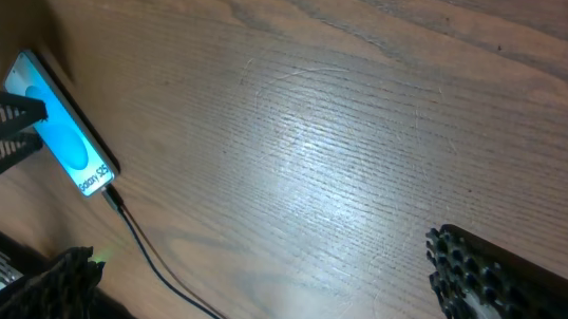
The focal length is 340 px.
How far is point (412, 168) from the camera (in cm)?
20.2
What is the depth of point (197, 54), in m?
0.237
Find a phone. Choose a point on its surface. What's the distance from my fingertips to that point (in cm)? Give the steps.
Where the fingertips would meet: pixel (248, 264), depth ~ 9.5 cm
Phone: pixel (65, 134), depth ~ 32.8 cm
Forward = object depth - fingertip depth = 32.8 - 9.5 = 23.3 cm
Right of the fingertips ~ -17.6 cm
Down from the fingertips ~ -3.9 cm
Distance = sqrt(forward**2 + right**2 + down**2) = sqrt(23.3**2 + (-17.6)**2 + (-3.9)**2) = 29.5 cm
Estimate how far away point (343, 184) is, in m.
0.225
